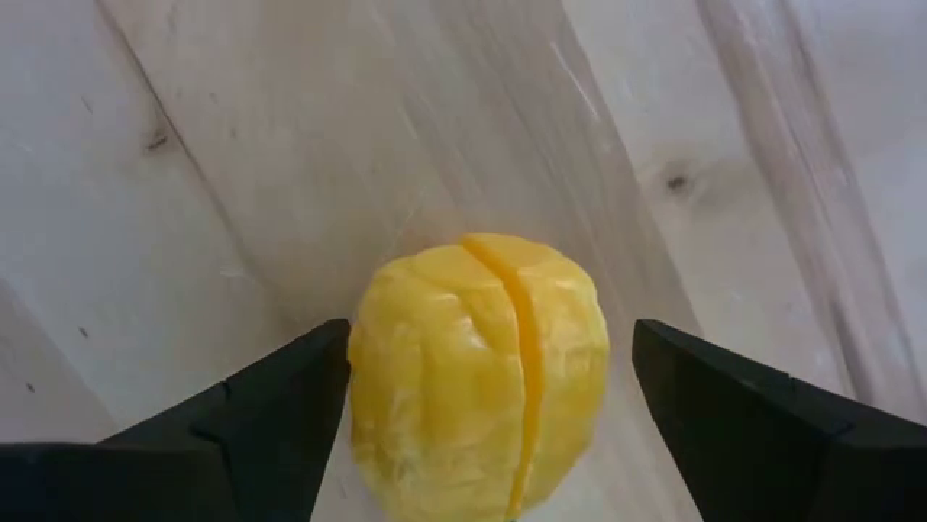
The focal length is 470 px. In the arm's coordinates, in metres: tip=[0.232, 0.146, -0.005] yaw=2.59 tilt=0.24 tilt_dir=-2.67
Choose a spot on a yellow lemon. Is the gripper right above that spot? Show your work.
Yellow lemon: pixel (478, 380)
Where the gripper would land: (507, 339)
Offset right in the picture ≈ -0.011 m
Offset up in the picture ≈ 0.001 m
Picture right, in the arm's axes = (cos(yaw), sin(yaw)) = (cos(2.59), sin(2.59)) = (-0.852, 0.524)
Picture up, in the arm's axes = (-sin(yaw), cos(yaw)) = (-0.524, -0.852)
Move = offset right × picture right + offset up × picture up = -0.011 × (-0.852, 0.524) + 0.001 × (-0.524, -0.852) = (0.009, -0.007) m
Target = tip + move = (0.232, 0.146) + (0.009, -0.007) = (0.241, 0.139) m
Distance to move = √(0.009² + (-0.007)²) = 0.011 m
Lined up (within 0.02 m)? 0.011 < 0.02, so yes
